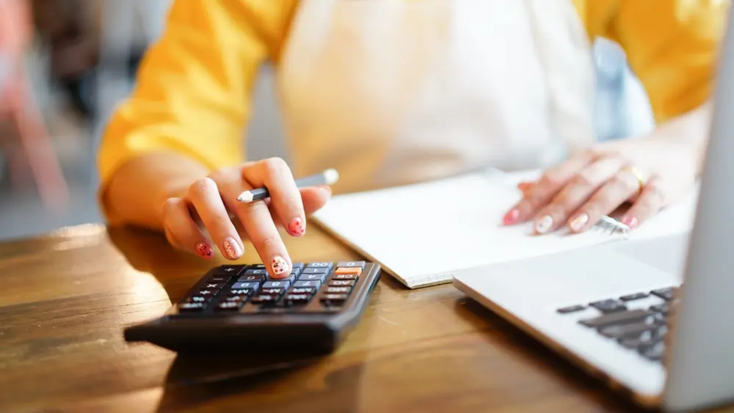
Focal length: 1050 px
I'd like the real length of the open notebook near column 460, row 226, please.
about 28.2 cm
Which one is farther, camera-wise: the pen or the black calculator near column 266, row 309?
the pen
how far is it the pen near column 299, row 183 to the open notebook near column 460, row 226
about 13.3 cm
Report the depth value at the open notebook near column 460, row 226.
about 80.8 cm
